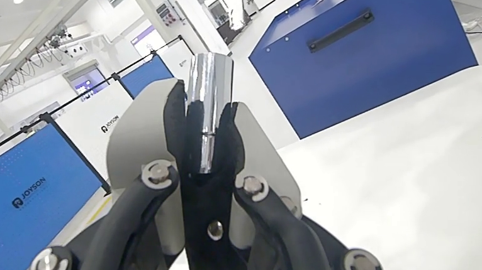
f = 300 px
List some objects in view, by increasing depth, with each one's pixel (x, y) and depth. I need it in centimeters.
1. white partition panel: [89, 123], 398.3 cm
2. blue partition panel: [153, 70], 530.0 cm

